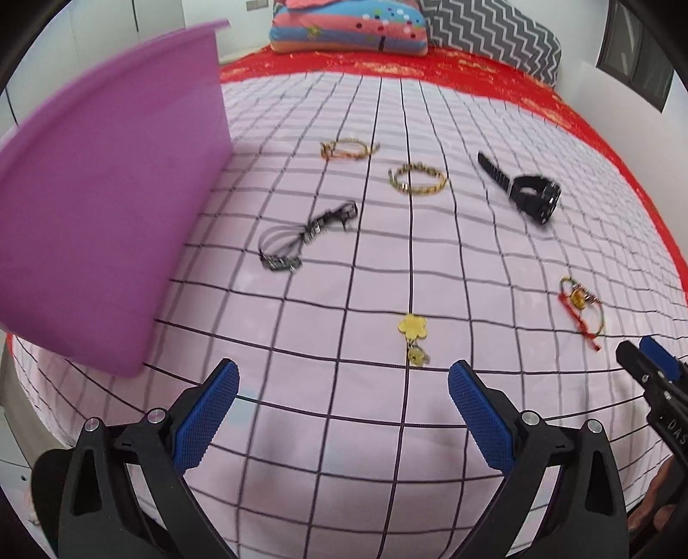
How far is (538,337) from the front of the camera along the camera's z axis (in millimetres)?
177

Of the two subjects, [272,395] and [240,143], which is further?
[240,143]

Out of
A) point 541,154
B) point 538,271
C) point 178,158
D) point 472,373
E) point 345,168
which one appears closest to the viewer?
point 472,373

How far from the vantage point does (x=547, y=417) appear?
0.470 ft

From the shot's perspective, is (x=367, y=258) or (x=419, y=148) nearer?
(x=367, y=258)

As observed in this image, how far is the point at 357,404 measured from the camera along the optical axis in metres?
0.158

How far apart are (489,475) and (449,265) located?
6.76 inches

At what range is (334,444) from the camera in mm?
144

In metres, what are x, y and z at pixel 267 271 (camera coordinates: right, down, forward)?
(-0.062, -0.013, 0.207)

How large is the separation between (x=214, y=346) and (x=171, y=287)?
73mm

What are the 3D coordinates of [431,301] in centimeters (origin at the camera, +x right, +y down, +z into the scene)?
(6.6, 1.0, 19.5)

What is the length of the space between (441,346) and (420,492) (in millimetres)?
105

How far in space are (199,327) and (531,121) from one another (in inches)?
31.04

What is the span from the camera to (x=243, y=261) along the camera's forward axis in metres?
0.211

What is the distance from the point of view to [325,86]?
44.2cm

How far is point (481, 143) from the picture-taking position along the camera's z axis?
33.9 cm

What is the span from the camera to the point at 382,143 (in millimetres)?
309

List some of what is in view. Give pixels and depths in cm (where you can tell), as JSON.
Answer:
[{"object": "purple tub", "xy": [107, 205]}, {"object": "yellow flower charm", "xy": [414, 332], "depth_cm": 18.1}, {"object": "dark chain", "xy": [304, 237]}]
